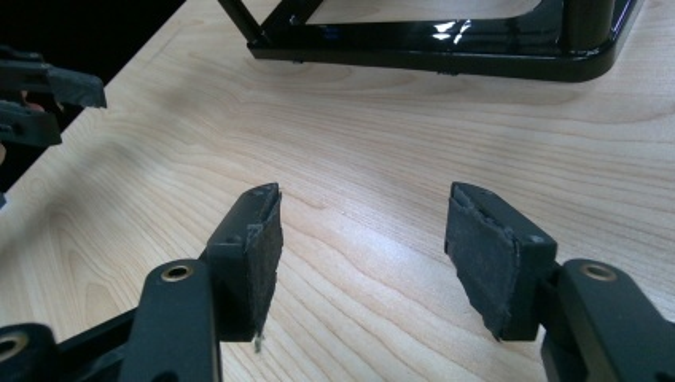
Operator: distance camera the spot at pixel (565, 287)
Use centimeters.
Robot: I'd estimate 6.4 centimeters.
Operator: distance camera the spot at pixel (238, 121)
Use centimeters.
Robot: I'd estimate 27.1 centimeters.
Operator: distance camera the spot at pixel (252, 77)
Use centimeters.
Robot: I'd estimate 29.8 centimeters.
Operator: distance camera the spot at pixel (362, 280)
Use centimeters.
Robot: I'd estimate 15.2 centimeters.
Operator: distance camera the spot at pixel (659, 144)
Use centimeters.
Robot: I'd estimate 12.5 centimeters.
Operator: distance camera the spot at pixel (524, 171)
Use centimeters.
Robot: I'd estimate 14.4 centimeters.
